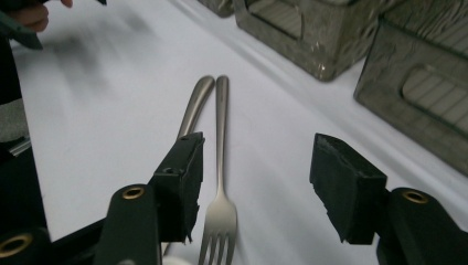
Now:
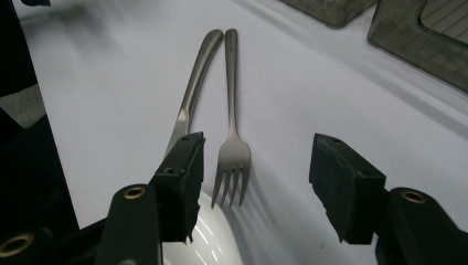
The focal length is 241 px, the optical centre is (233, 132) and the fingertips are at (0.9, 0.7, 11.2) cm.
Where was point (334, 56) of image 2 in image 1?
[322, 113]
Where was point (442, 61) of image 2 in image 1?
[422, 128]
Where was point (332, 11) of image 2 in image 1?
[321, 64]
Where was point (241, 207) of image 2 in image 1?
out of view
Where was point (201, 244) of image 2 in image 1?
out of view
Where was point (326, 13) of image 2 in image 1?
[315, 66]
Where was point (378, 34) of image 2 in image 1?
[363, 94]
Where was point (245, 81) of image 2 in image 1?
[234, 134]
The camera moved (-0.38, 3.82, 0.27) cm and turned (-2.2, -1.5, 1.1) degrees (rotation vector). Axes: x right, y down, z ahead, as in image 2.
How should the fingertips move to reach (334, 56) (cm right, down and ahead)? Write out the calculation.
In image 1: (322, 113)
Lens distortion: small
With the camera's turn undone = (322, 113) rotated by (2.2, 1.5, -1.1) degrees = (329, 102)
Disparity in y = 102 - 56 = 46 px
Pixels from centre = 102 - 132 = -30 px
Depth = (focal length · move down - pixels from centre · move ahead) / disparity = (241 · 3.82 - (-30) · 0.27) / 46 = (920.62 - (-8.1)) / 46 = 928.72 / 46 = 20.2 cm
Right of the camera = (x - centre x) · depth / focal length = (334 - 233) · 20.2 / 241 = 8.5 cm
Down from the camera = (y - centre y) · depth / focal length = (56 - 132) · 20.2 / 241 = -6.4 cm
From the fingertips = (right, down, depth) - fingertips = (8.5, -6.4, 20.2) - (0.9, 0.7, 11.2) = (7.6, -7.1, 9.0) cm
Would the fingertips close on that exact spot? no
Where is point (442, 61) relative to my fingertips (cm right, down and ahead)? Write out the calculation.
In image 1: (422, 128)
Lens distortion: small
With the camera's turn undone = (422, 128) rotated by (2.2, 1.5, -1.1) degrees = (433, 115)
Disparity in y = 115 - 61 = 54 px
Pixels from centre = 115 - 132 = -17 px
Depth = (focal length · move down - pixels from centre · move ahead) / disparity = (241 · 3.82 - (-17) · 0.27) / 54 = (920.62 - (-4.59)) / 54 = 925.21 / 54 = 17.1 cm
Right of the camera ≈ 15.0 cm
Down from the camera ≈ -5.1 cm
From the fingertips = (right, down, depth) - fingertips = (15.0, -5.1, 17.1) - (0.9, 0.7, 11.2) = (14.1, -5.8, 5.9) cm
Would the fingertips close on that exact spot? no
